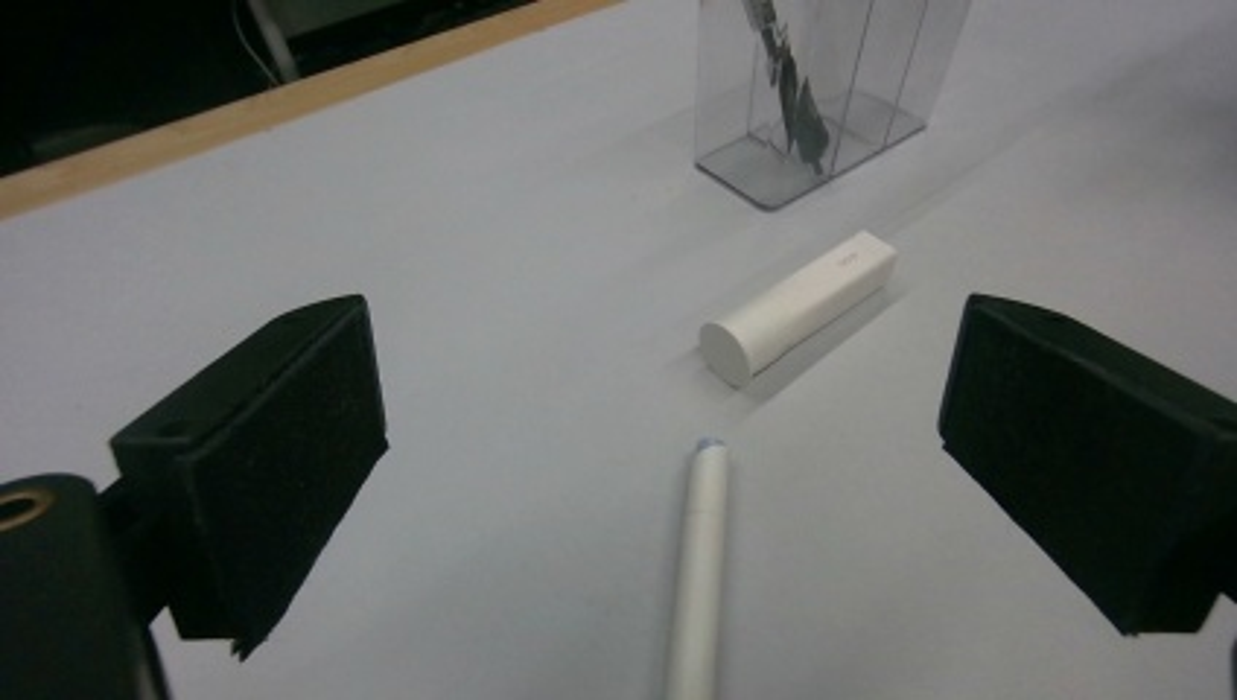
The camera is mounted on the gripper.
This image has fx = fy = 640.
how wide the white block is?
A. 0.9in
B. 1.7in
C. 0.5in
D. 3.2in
A
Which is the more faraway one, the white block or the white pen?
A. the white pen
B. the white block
B
